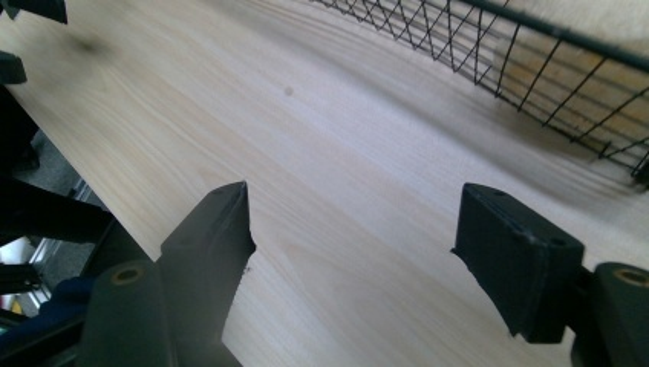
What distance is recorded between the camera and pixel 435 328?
0.160 metres

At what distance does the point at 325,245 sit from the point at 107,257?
41.3 centimetres

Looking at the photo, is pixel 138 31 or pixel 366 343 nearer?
pixel 366 343

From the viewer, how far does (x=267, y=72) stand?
0.225 metres

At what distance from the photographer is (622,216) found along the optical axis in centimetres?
14.1

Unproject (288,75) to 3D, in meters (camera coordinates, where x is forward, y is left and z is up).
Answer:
(0.218, 0.023, 0.071)

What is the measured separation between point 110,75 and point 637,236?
36.9 centimetres

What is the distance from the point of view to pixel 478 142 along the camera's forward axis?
0.167 metres

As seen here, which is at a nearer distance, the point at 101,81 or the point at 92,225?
the point at 101,81

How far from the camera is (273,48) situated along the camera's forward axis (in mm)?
227

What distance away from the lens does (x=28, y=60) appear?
342 mm

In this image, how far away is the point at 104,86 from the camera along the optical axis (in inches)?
11.31

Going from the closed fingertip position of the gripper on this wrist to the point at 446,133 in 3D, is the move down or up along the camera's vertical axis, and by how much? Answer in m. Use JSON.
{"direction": "up", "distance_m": 0.035}

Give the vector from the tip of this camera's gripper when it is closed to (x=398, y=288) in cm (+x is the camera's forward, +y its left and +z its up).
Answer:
(5.7, -3.0, -4.5)

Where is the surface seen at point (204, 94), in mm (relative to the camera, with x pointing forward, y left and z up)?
(242, 87, 66)

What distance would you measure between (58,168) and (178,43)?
1.410 m

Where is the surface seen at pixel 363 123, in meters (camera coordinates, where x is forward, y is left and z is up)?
(0.192, -0.023, 0.035)

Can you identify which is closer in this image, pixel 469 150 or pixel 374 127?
pixel 469 150

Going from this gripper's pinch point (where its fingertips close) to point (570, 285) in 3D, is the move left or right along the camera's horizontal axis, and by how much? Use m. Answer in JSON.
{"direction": "right", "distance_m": 0.042}

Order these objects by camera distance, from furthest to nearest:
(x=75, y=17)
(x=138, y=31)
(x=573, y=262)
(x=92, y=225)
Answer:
1. (x=92, y=225)
2. (x=75, y=17)
3. (x=138, y=31)
4. (x=573, y=262)

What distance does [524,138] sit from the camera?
0.160m

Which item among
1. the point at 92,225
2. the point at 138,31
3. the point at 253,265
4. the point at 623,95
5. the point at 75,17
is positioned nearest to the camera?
the point at 623,95

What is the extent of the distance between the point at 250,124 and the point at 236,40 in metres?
0.069

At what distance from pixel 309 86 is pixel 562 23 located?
0.136m

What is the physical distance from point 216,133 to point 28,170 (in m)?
1.630

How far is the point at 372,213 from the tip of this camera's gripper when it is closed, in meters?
0.072

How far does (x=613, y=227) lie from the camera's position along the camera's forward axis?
14.2cm
